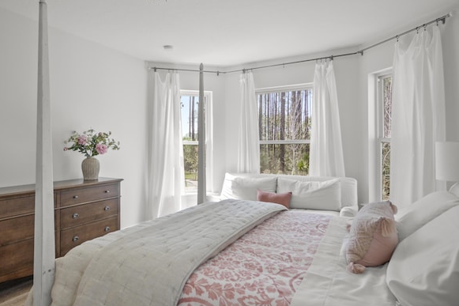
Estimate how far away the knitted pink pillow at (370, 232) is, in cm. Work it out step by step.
Edges: (372, 202), (371, 267)
Physical span ≈ 29.7 cm
Apparent span = √((372 − 371)² + (267 − 202)²) = 65 px
Focal length ≈ 300 px
Distance = focal length × physical span ÷ apparent span = 300 × 29.7 ÷ 65 = 137.1 cm
